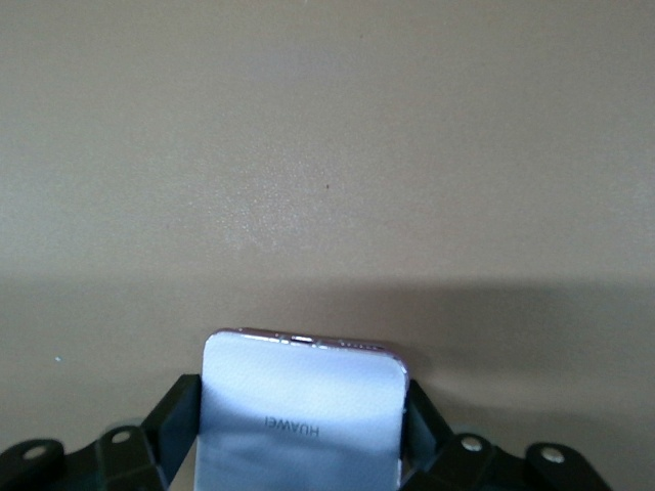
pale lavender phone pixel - <302, 404>
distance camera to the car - Car not found
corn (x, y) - No corn in view
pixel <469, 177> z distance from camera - 15 centimeters
